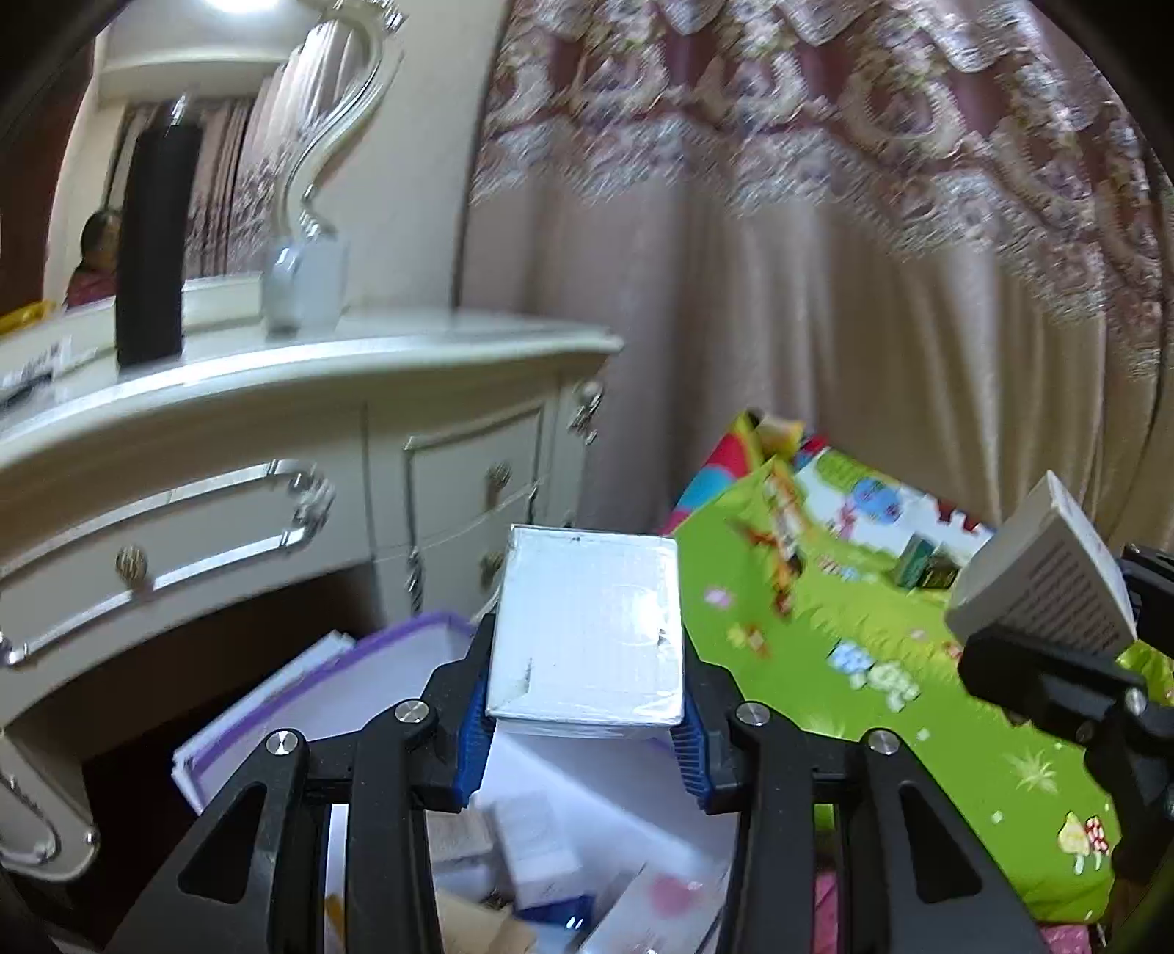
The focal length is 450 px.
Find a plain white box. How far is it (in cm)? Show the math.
Pixel: (588, 635)
Opposite edges: (494, 627), (682, 642)
Size in pixels = sqrt((682 - 494)^2 + (642 - 627)^2) = 189 px
Physical size ≈ 4.0 cm
Depth = focal length * physical size / size in pixels = 450 * 4.0 / 189 = 9.5 cm
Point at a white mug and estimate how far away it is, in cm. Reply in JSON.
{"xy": [304, 282], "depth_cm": 29.9}
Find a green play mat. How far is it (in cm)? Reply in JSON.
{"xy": [916, 661], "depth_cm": 33.8}
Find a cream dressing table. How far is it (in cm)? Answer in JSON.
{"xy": [294, 412], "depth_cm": 28.8}
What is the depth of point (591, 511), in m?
0.855
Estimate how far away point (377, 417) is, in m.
0.346
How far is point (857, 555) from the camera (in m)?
0.532
